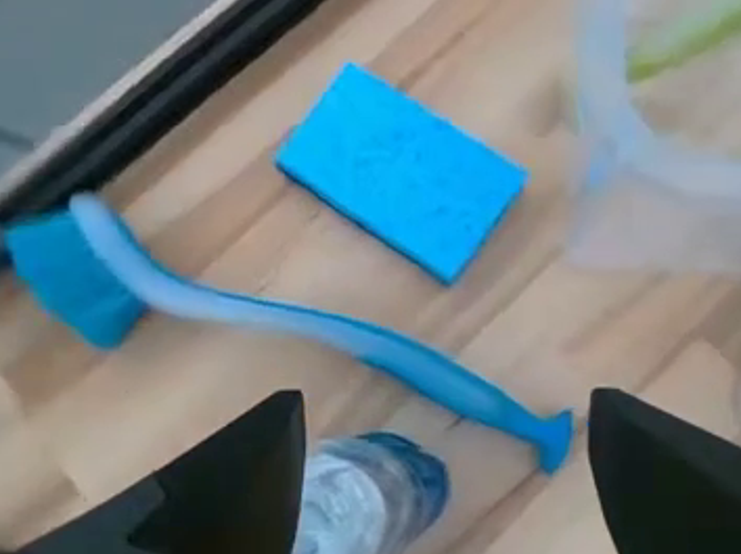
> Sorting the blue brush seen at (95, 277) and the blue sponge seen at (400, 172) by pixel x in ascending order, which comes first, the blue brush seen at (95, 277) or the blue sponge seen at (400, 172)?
the blue brush
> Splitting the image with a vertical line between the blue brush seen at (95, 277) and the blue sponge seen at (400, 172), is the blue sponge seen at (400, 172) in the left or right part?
right
